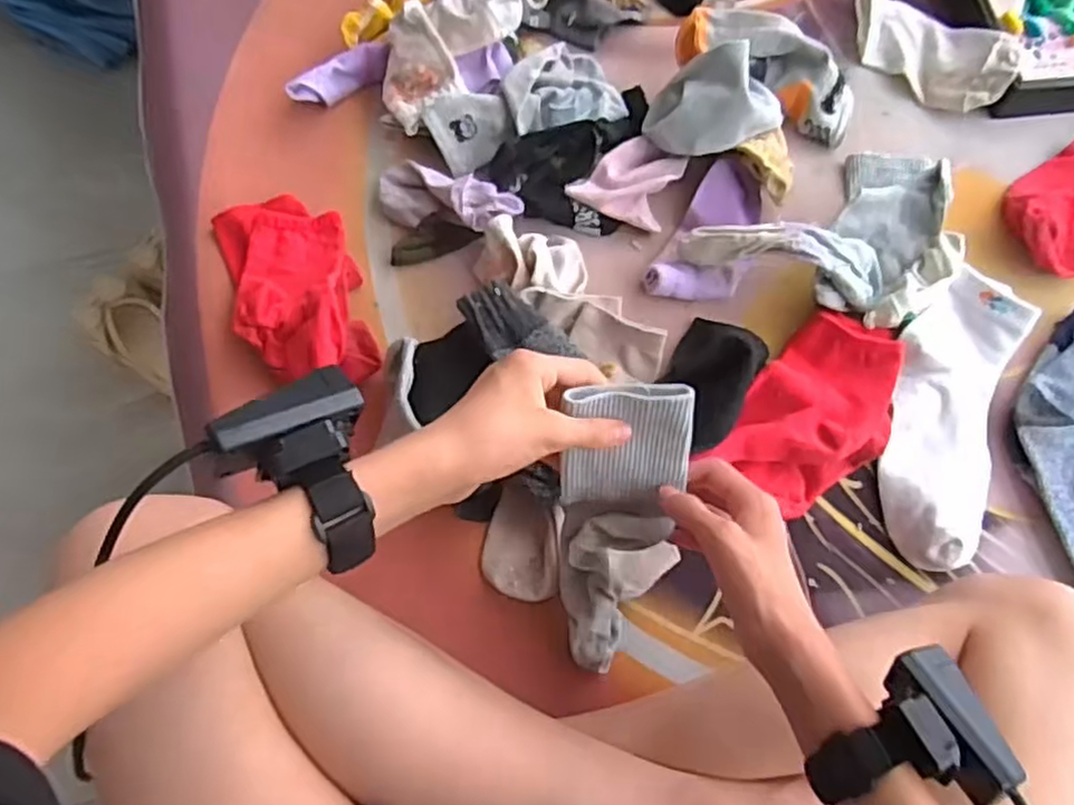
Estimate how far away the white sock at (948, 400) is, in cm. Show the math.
Endpoints: (984, 275), (907, 562)
Actual size ~ 22.7 cm
Apparent size = sqrt((984 - 907)**2 + (562 - 275)**2) = 297 px
Focal length ~ 750 px
Distance from the camera = focal length * actual size / apparent size = 750 * 22.7 / 297 = 57.3 cm
